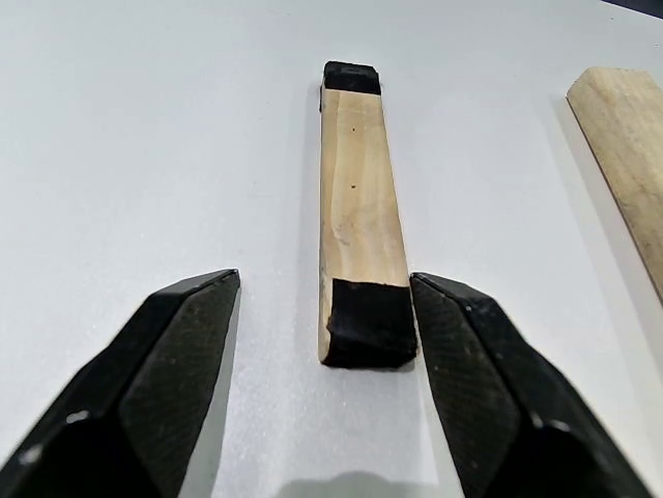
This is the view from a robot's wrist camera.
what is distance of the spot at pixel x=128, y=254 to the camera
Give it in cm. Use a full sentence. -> The estimated depth of the spot at pixel x=128, y=254 from the camera is 10.4 cm.
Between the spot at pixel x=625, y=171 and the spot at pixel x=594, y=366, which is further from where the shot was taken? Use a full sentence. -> Comparing the spot at pixel x=625, y=171 and the spot at pixel x=594, y=366, the more distant object is the spot at pixel x=625, y=171.
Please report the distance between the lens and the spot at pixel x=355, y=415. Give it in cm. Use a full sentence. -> The camera's distance to the spot at pixel x=355, y=415 comes out to 9.0 cm.
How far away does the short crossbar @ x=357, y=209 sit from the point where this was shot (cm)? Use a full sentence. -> The short crossbar @ x=357, y=209 sits 10.8 cm from the camera.
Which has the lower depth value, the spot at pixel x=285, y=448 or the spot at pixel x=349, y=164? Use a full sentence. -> Of the two, the spot at pixel x=285, y=448 and the spot at pixel x=349, y=164, the one nearest the camera is the spot at pixel x=285, y=448.
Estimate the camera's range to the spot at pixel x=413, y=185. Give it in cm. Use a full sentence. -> Relative to the camera, the spot at pixel x=413, y=185 sits at a depth of 13.0 cm.
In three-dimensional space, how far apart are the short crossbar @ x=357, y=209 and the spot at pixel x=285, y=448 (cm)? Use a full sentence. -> A straight line from the short crossbar @ x=357, y=209 to the spot at pixel x=285, y=448 would be 7.6 cm long.
